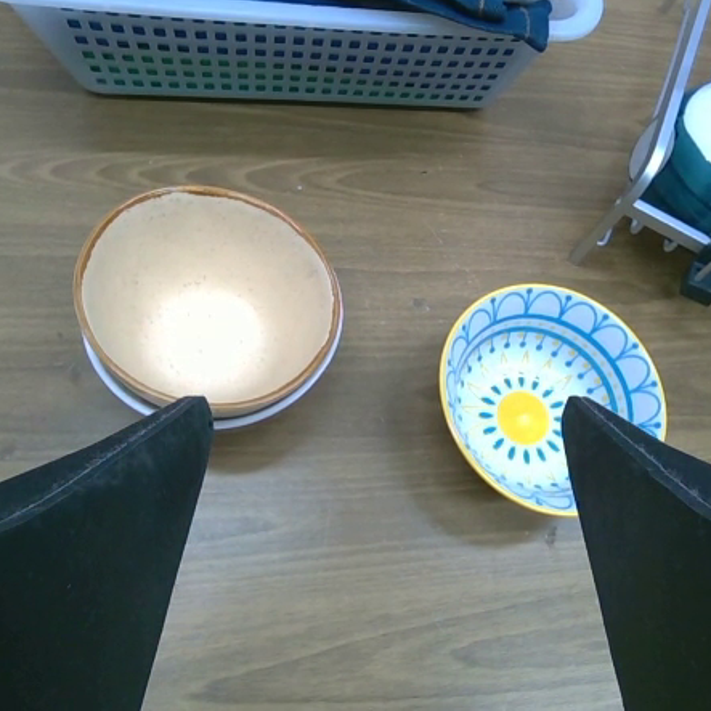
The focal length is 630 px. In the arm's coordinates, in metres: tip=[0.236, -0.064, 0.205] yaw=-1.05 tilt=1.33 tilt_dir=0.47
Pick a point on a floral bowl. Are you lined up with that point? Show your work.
Floral bowl: pixel (533, 345)
Going straight down, the gripper lands at: (325, 531)
Gap right in the picture ≈ 0.112 m
Gap up in the picture ≈ 0.103 m
Picture right, in the arm's axes = (cos(yaw), sin(yaw)) = (cos(-1.05), sin(-1.05)) = (0.498, -0.867)
Picture up, in the arm's axes = (-sin(yaw), cos(yaw)) = (0.867, 0.498)
Move = gap right * picture right + gap up * picture up = 0.112 * (0.498, -0.867) + 0.103 * (0.867, 0.498) = (0.145, -0.046) m
New position = tip + move = (0.236, -0.064) + (0.145, -0.046) = (0.381, -0.110) m
Length of the move = sqrt(0.145^2 + (-0.046)^2) = 0.152 m
Lined up (within 0.02 m)? 0.152 >= 0.02, so no
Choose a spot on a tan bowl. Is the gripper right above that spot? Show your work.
Tan bowl: pixel (206, 297)
Going straight down, the gripper lands at: (325, 531)
Gap right in the picture ≈ -0.070 m
Gap up in the picture ≈ 0.109 m
Picture right, in the arm's axes = (cos(yaw), sin(yaw)) = (cos(-1.05), sin(-1.05)) = (0.498, -0.867)
Picture up, in the arm's axes = (-sin(yaw), cos(yaw)) = (0.867, 0.498)
Move = gap right * picture right + gap up * picture up = -0.070 * (0.498, -0.867) + 0.109 * (0.867, 0.498) = (0.060, 0.115) m
New position = tip + move = (0.236, -0.064) + (0.060, 0.115) = (0.296, 0.051) m
Length of the move = sqrt(0.060^2 + 0.115^2) = 0.130 m
Lined up (within 0.02 m)? 0.130 >= 0.02, so no
